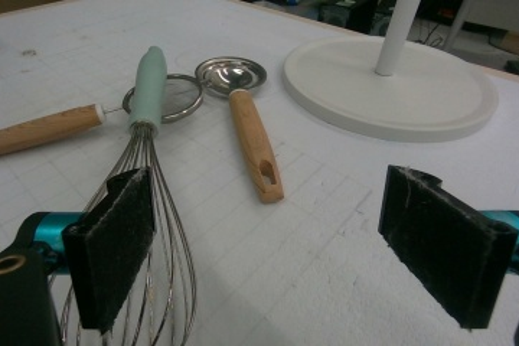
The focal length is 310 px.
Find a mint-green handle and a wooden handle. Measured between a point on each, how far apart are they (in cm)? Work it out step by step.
Mint-green handle: pixel (144, 104), depth: about 21.8 cm
Wooden handle: pixel (258, 156), depth: about 21.7 cm
Offset across the image: about 8.7 cm
Depth offset = 21.8 - 21.7 = 0.1 cm
Total distance = sqrt(offset across the image^2 + depth offset^2) = sqrt(8.7^2 + 0.1^2) = 8.7 cm
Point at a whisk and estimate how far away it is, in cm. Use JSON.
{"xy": [162, 299], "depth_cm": 16.0}
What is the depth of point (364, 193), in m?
0.210
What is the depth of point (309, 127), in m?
0.269
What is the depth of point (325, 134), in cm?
26.0
